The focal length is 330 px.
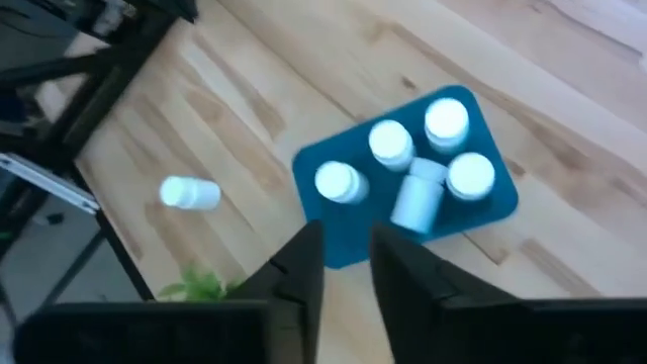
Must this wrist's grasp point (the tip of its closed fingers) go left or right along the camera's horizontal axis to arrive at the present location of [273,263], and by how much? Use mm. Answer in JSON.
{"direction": "left", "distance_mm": 21}

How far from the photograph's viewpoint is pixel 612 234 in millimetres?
293

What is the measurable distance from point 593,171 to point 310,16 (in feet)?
1.19

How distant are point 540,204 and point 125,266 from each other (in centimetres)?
54.9

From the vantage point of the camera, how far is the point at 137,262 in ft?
1.60

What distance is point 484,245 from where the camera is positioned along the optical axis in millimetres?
329

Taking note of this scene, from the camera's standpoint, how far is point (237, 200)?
43.9 cm

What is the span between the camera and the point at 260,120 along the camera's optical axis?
44.2cm

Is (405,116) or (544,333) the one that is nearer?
(544,333)

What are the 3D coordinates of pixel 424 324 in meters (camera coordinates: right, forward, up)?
(0.021, 0.066, -0.029)

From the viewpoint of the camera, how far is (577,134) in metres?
0.31

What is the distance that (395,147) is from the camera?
0.30 m

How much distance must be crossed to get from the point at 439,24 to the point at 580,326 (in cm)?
40.1

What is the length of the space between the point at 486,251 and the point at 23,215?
0.75 m

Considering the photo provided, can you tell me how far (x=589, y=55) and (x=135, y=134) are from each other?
0.60 m

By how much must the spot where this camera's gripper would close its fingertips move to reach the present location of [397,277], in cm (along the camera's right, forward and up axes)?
(0.8, -3.1, -0.5)

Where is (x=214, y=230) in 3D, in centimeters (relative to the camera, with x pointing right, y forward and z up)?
(-14.5, 44.6, -6.9)

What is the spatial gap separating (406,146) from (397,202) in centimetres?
6.4

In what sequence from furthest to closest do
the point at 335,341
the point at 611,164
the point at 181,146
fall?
1. the point at 181,146
2. the point at 335,341
3. the point at 611,164

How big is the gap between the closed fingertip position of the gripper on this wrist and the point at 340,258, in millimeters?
278

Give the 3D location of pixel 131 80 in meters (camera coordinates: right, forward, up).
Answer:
(-0.315, 0.541, 0.164)

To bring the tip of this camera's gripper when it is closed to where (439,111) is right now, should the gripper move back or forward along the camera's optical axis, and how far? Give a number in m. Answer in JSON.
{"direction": "forward", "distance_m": 0.182}

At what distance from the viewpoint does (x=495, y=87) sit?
34.2 cm

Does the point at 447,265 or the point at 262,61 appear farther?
the point at 262,61

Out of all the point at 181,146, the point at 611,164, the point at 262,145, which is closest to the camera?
the point at 611,164

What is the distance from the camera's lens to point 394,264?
80 mm

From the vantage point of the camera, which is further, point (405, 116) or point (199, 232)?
point (199, 232)
